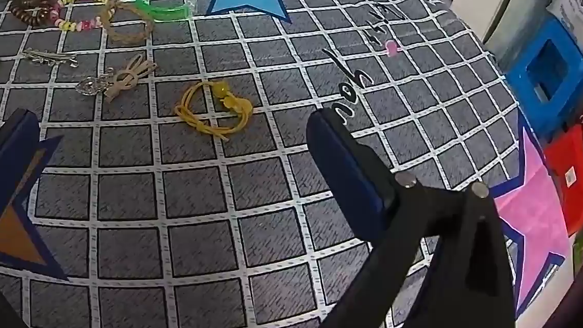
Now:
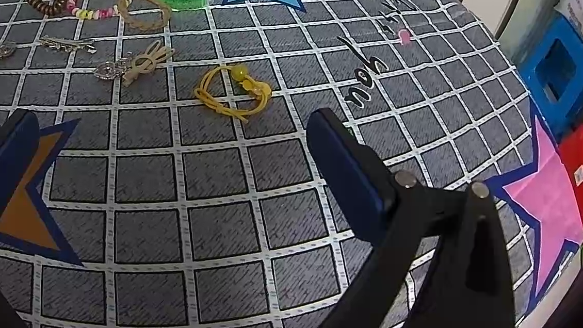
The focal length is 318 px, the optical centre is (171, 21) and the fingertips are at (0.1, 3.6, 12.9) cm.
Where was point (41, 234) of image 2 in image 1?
[28, 250]
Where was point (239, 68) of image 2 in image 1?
[220, 84]
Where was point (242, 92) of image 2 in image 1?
[223, 109]
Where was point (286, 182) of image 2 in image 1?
[265, 201]
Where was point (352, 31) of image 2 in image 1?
[337, 42]
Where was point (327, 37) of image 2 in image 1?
[311, 50]
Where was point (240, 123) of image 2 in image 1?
[220, 141]
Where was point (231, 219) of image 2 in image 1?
[210, 238]
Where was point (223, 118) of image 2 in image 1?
[203, 136]
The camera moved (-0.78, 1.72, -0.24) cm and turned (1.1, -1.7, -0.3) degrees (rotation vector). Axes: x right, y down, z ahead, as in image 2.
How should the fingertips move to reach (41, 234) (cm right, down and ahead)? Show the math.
In image 1: (28, 250)
Lens distortion: too large to triangulate
Depth ≈ 14.8 cm
Right of the camera ≈ -7.9 cm
Down from the camera ≈ 12.9 cm
From the fingertips = (right, down, depth) − fingertips = (-7.9, 12.9, 14.8) − (0.1, 3.6, 12.9) = (-8.0, 9.3, 1.9) cm
Between the fingers? no
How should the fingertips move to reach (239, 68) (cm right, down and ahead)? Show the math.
In image 1: (220, 84)
Lens distortion: small
Corrected for the turn = (220, 84) rotated by (-1.1, 1.7, 0.3) degrees = (230, 91)
Shift in y = 91 − 68 = 23 px
Pixels from centre = 91 − 21 = 70 px
Depth = (focal length × move down − pixels from centre × move ahead) / shift = (318 × 1.72 − 70 × (-0.24)) / 23 = (546.96 − (-16.8)) / 23 = 563.76 / 23 = 24.5 cm
Right of the camera = (x − centre x) × depth / focal length = (239 − 171) × 24.5 / 318 = 5.2 cm
Down from the camera = (y − centre y) × depth / focal length = (68 − 21) × 24.5 / 318 = 3.6 cm
From the fingertips = (right, down, depth) − fingertips = (5.2, 3.6, 24.5) − (0.1, 3.6, 12.9) = (5.1, 0.0, 11.6) cm
Between the fingers? no
